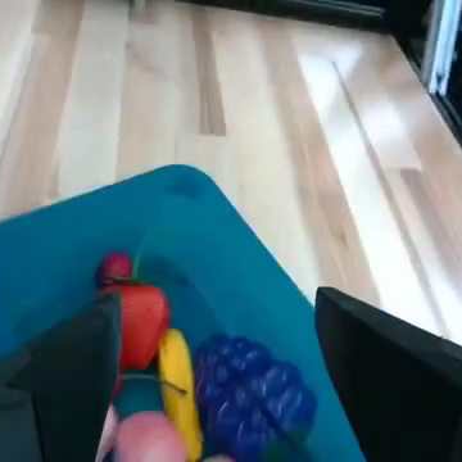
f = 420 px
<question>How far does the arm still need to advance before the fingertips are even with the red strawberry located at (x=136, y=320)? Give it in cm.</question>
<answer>7.6 cm</answer>
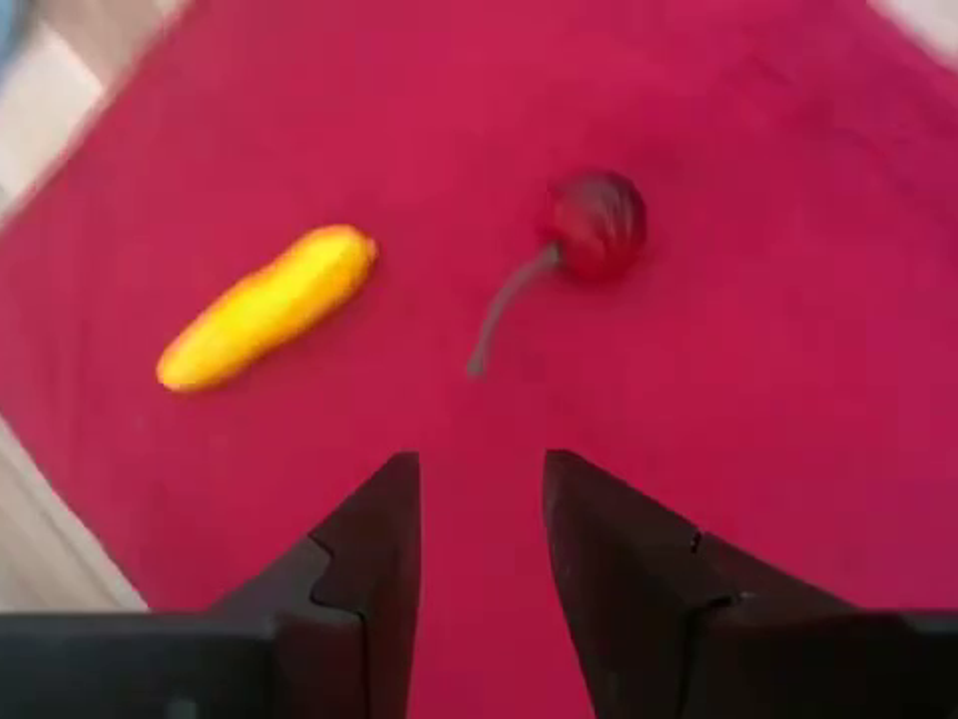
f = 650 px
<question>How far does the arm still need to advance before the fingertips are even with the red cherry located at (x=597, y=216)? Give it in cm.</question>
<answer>5.1 cm</answer>
